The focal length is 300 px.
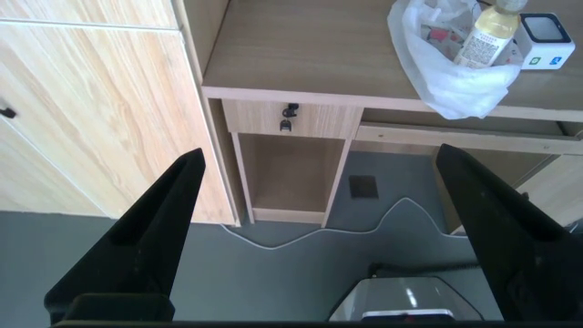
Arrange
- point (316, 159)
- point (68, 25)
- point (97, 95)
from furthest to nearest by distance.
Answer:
point (316, 159) > point (97, 95) > point (68, 25)

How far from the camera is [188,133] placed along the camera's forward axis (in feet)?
2.234

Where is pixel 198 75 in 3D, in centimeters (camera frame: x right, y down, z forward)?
(-17.4, -18.2, 56.3)

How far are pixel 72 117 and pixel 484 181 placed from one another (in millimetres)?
788

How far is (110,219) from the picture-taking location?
1.164 metres

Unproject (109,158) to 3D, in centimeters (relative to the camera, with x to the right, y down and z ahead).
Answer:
(-47.3, -3.3, 78.0)

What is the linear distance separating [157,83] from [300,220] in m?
0.733

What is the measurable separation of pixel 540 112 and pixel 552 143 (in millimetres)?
152

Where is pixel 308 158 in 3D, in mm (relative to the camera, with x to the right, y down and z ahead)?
(72, -52, 1191)

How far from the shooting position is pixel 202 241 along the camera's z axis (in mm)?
1128

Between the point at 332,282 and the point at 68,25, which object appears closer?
the point at 68,25

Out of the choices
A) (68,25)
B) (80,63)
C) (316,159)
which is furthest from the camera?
(316,159)

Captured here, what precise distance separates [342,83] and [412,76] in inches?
5.52

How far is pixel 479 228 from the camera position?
0.340ft

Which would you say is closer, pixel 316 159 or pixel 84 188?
pixel 84 188

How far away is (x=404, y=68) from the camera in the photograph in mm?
610

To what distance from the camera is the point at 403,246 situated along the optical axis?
114.1 cm

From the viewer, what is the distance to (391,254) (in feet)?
3.688

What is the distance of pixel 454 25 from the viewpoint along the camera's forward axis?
2.261ft

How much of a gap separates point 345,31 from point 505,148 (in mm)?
464

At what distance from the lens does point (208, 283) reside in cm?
104.5

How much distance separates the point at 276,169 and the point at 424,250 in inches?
25.37
